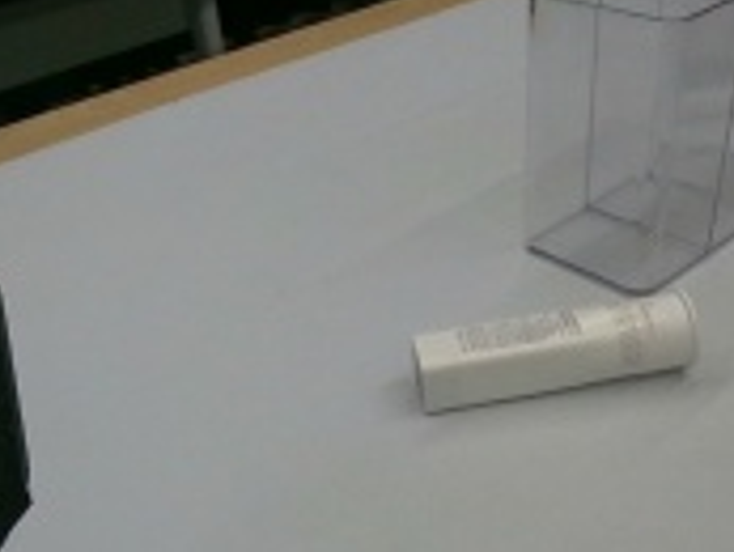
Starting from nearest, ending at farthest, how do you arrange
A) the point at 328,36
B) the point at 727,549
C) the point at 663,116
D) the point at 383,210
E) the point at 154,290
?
the point at 727,549
the point at 663,116
the point at 154,290
the point at 383,210
the point at 328,36

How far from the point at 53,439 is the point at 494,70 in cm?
35.0

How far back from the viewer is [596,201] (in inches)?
13.18

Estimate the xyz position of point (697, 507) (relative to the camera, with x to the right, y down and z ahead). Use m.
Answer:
(0.092, 0.064, 0.250)

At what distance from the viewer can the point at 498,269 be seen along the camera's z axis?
36.6 cm

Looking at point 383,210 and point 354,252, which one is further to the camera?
point 383,210

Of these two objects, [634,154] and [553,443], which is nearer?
[553,443]

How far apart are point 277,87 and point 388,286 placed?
0.229m

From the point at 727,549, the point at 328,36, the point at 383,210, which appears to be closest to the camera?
the point at 727,549

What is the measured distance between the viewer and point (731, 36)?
1.002ft

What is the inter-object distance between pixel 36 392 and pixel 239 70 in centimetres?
35.6

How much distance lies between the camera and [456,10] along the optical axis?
65.0 centimetres

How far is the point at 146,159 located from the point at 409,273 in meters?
0.182

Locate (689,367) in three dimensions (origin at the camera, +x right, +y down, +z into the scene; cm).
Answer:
(10.7, 3.0, 30.2)

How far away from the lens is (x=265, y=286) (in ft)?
1.208

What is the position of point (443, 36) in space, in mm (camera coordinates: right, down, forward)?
(49, -153, 607)

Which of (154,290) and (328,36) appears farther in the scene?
(328,36)

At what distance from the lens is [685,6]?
1.111 feet

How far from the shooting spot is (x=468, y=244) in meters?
0.383

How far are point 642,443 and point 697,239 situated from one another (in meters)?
0.104

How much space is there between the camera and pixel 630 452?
27.1cm

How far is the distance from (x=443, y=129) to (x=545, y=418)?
0.230 m

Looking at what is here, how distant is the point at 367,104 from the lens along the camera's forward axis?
0.520 meters
